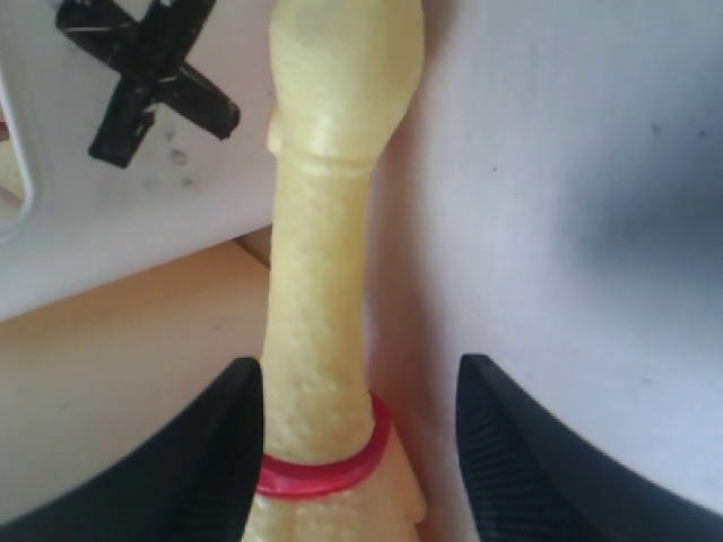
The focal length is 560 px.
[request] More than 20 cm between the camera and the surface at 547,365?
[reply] no
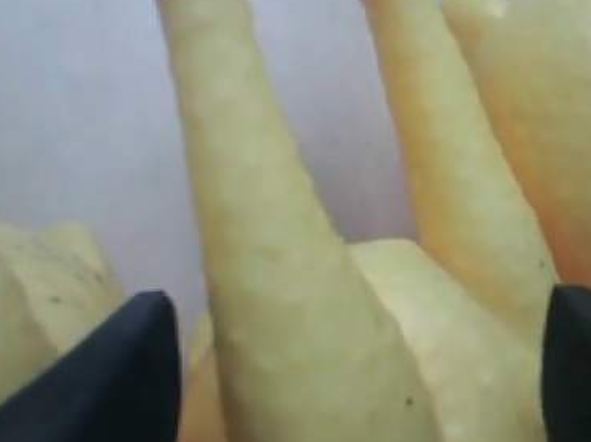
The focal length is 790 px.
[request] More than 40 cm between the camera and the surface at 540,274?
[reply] no
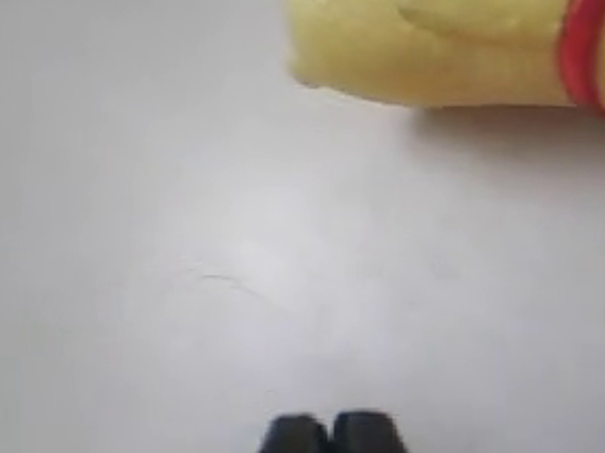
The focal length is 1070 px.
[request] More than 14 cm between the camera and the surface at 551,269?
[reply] yes
